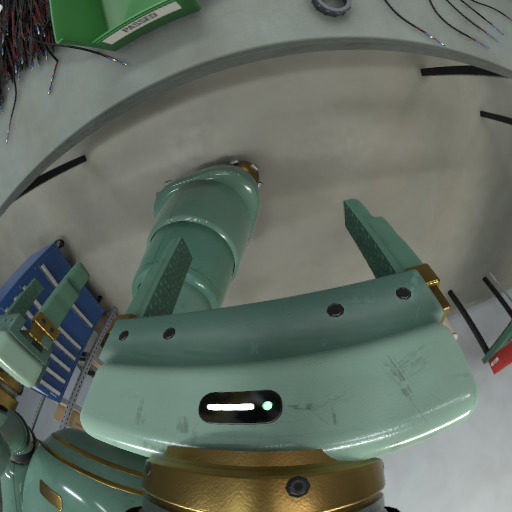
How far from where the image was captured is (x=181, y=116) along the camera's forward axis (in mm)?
888

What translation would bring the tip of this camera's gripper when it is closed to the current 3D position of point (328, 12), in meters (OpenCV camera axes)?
(0.090, -0.300, 0.013)

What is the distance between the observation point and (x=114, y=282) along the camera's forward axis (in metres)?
1.511

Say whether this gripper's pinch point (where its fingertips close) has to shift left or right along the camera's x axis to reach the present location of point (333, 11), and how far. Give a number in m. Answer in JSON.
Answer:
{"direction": "right", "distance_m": 0.095}

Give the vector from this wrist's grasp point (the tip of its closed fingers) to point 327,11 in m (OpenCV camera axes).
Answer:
(0.087, -0.296, 0.009)

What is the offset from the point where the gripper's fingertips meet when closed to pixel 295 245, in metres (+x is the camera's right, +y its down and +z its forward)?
(0.221, -0.043, 1.144)

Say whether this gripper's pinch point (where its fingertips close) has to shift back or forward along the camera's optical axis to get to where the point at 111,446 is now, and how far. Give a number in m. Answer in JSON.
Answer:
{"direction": "forward", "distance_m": 0.032}

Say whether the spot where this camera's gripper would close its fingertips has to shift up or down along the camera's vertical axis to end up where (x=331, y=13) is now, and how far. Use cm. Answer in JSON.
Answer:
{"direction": "up", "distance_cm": 30.0}

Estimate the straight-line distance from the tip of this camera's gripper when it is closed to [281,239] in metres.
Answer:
1.133

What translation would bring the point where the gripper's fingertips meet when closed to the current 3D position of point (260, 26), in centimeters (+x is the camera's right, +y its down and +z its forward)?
(0.1, -28.4, 4.1)

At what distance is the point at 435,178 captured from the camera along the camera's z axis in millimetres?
997

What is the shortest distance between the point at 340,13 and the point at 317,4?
33 millimetres

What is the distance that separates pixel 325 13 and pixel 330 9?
0.012 meters

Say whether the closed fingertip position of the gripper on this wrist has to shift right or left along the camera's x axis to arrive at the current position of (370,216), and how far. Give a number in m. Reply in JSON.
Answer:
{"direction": "right", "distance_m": 0.058}

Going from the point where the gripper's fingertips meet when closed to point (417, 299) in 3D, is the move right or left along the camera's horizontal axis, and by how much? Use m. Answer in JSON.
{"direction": "right", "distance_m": 0.040}

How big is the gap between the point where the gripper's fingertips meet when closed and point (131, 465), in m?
0.316

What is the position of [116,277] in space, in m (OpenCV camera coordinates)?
(-1.036, 0.160, 1.479)

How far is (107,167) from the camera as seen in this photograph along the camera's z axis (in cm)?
101.2

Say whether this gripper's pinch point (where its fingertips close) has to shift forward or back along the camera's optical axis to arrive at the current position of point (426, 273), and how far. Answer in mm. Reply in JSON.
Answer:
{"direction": "back", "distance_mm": 82}

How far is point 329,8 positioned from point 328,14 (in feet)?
0.049
